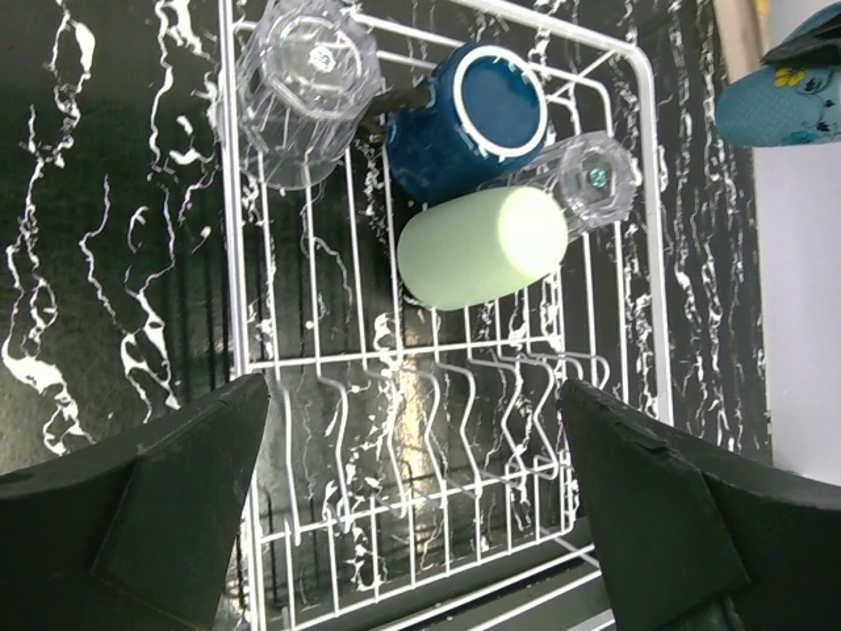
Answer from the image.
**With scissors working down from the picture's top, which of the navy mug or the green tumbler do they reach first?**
the navy mug

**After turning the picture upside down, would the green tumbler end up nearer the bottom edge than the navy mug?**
no

